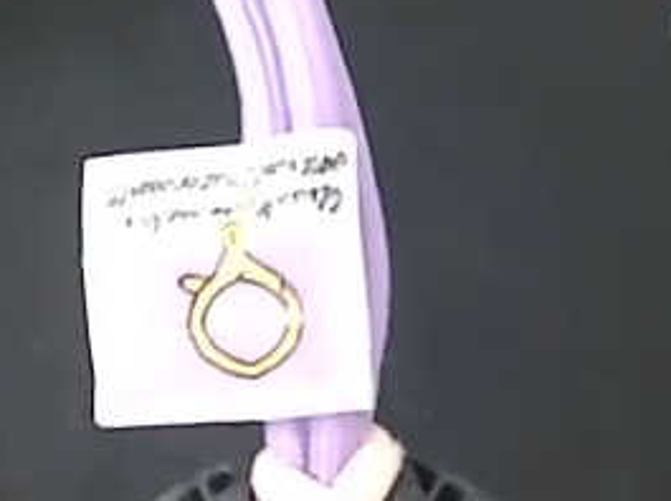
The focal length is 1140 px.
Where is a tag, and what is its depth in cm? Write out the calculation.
Pixel: (226, 294)
Endpoints: (215, 148), (236, 420)
Size in the image = √((236 − 215)² + (420 − 148)²) = 273 px
Physical size ≈ 3.2 cm
Depth = focal length × physical size / size in the image = 1140 × 3.2 / 273 = 13.4 cm
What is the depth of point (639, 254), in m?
0.352
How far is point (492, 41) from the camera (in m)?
0.385
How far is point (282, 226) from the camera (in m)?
0.131
